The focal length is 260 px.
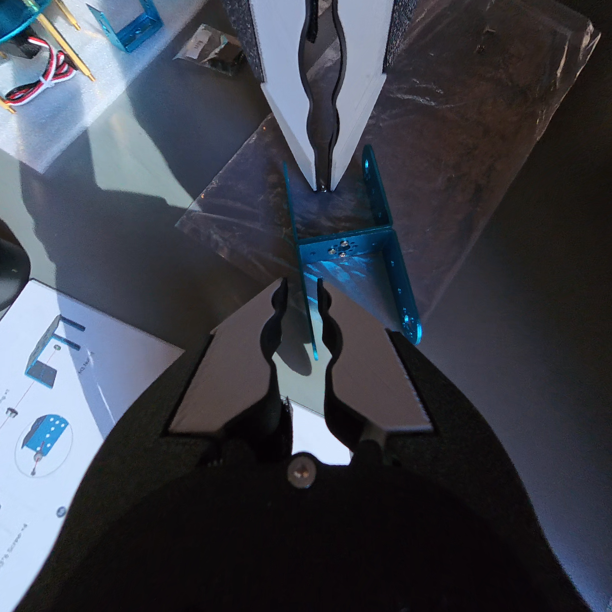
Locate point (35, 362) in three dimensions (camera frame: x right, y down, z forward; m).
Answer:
(-0.171, 0.036, 0.162)

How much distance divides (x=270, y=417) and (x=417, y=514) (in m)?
0.04

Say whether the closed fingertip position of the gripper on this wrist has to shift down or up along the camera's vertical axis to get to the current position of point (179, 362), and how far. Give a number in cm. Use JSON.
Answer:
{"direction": "down", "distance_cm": 3.2}

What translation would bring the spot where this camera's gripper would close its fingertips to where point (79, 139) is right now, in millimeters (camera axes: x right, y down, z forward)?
(-182, -119, 54)

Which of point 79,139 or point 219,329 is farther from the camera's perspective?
point 79,139

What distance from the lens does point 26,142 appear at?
0.673 ft

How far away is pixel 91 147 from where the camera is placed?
0.20 meters

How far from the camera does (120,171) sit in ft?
0.64

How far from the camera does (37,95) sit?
0.22 m

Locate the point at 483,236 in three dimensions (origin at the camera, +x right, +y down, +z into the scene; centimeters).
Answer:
(11.4, -4.4, 16.4)

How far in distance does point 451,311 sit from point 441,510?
0.424 feet

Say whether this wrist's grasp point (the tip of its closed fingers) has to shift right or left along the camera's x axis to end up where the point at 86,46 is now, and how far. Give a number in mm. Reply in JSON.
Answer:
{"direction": "left", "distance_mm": 196}

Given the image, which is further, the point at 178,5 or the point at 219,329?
the point at 178,5

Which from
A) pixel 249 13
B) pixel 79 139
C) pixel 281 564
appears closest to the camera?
pixel 281 564

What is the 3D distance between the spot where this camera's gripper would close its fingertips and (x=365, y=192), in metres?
0.08

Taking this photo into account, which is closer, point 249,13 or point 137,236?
point 249,13

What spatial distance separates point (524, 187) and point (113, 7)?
38.6 cm

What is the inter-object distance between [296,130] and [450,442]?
0.531 ft

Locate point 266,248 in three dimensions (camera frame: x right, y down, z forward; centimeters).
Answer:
(-2.7, -3.9, 17.3)

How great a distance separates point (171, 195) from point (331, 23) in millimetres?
203

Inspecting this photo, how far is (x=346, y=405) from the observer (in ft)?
0.23

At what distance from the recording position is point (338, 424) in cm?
7.5

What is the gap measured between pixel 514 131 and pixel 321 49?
165 mm

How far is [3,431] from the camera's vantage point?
151 millimetres

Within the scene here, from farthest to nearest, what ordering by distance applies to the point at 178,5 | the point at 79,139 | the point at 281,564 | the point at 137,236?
the point at 178,5, the point at 79,139, the point at 137,236, the point at 281,564

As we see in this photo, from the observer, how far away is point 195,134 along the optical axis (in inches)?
7.90

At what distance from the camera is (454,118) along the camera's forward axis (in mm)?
187
